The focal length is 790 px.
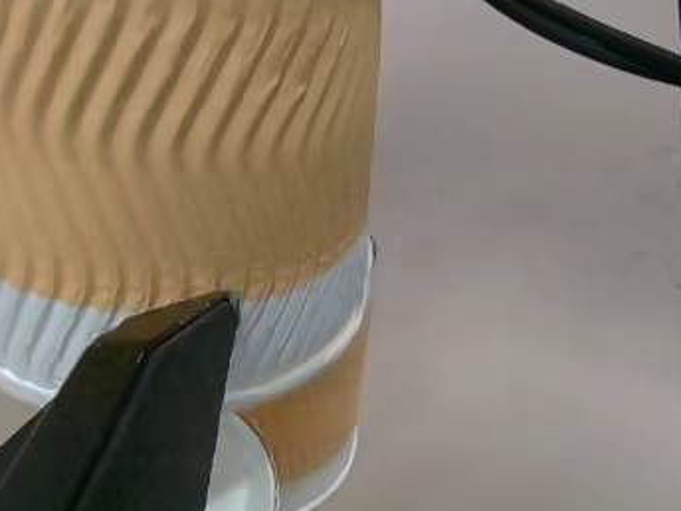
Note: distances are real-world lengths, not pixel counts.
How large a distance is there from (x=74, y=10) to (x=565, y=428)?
0.759ft

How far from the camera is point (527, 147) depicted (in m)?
0.41

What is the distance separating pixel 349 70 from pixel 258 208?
0.03 meters

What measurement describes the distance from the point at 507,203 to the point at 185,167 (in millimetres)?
280

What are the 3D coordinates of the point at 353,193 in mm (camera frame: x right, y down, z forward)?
(3, -11, 139)

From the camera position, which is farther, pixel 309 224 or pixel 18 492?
pixel 309 224

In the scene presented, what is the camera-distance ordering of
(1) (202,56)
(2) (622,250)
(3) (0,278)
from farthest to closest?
(2) (622,250) > (3) (0,278) > (1) (202,56)

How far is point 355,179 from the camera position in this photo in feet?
0.45

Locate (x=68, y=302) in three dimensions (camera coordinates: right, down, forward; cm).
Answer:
(-4.1, 0.7, 12.5)

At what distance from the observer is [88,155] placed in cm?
11.2

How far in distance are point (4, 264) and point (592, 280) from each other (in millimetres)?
273

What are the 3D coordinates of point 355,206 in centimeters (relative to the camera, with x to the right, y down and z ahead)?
(0.3, -0.9, 14.2)

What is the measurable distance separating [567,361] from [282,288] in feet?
0.66

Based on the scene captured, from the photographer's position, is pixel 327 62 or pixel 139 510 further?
pixel 327 62

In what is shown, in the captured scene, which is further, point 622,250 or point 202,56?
point 622,250

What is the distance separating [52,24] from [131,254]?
34 millimetres

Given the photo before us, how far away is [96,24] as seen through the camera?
0.338 feet

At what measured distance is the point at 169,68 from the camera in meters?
0.11

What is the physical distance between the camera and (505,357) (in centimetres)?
30.1

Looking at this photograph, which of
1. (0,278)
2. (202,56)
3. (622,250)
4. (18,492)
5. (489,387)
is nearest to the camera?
(18,492)

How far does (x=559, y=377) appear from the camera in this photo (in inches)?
11.69

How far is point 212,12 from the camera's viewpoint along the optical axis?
104 millimetres

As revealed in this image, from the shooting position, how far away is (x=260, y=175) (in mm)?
118
